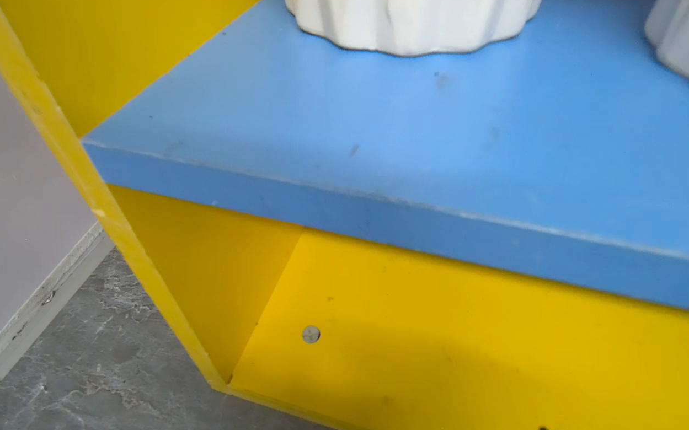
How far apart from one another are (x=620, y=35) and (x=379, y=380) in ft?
0.528

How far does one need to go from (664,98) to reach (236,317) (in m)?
0.175

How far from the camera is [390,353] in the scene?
7.45 inches

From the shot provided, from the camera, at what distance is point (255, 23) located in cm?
14.1

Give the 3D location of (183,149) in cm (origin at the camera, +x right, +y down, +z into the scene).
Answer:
(-3.7, -1.4, 8.7)

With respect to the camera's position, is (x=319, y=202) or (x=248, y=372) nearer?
(x=319, y=202)

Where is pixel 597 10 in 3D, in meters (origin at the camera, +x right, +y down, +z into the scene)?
(0.093, -0.070, 0.142)

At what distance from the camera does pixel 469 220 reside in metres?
0.071

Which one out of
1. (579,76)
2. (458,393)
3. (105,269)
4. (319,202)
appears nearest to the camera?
(319,202)

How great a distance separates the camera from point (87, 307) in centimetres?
22.7

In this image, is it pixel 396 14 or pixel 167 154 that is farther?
pixel 396 14

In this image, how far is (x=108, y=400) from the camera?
18.6 centimetres

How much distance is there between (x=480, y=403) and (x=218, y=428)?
12.8 cm

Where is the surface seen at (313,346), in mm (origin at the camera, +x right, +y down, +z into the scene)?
(-16, 66, 192)

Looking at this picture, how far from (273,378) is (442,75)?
14.9 cm

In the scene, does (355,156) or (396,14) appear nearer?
(355,156)

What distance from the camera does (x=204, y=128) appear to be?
94mm

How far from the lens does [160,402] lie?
18.5 cm

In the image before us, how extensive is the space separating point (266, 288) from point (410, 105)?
0.455 ft

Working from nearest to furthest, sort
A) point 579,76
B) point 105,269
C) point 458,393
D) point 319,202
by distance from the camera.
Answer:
point 319,202
point 579,76
point 458,393
point 105,269

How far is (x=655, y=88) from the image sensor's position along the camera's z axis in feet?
0.338

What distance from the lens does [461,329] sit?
0.197 meters

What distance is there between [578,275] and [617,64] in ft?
0.252
